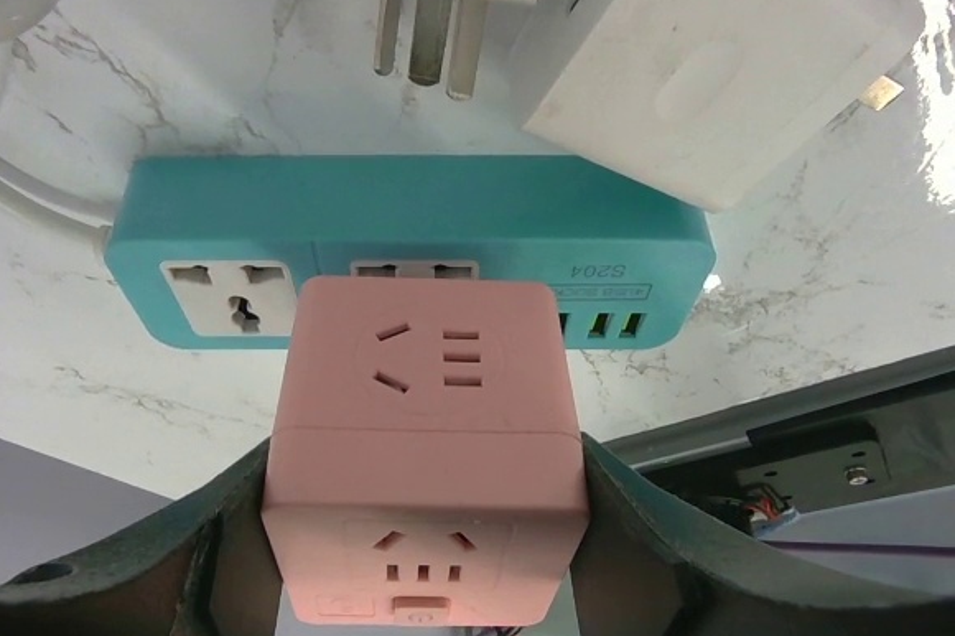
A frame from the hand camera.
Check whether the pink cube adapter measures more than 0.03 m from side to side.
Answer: Yes
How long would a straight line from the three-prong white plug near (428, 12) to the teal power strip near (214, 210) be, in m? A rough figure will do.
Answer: 0.08
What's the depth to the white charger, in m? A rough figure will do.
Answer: 0.12
